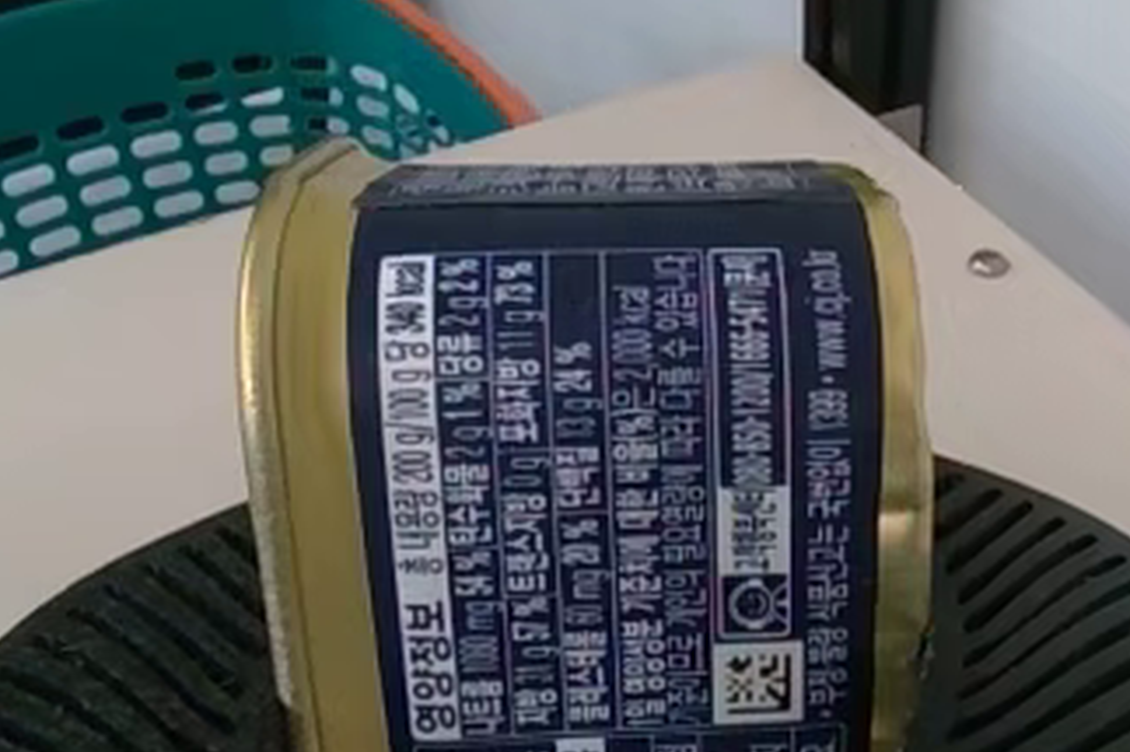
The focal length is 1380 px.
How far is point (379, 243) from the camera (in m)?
0.089
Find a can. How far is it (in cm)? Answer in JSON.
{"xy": [585, 449], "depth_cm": 9.0}
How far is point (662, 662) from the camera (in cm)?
9.4
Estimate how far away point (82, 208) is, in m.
0.705
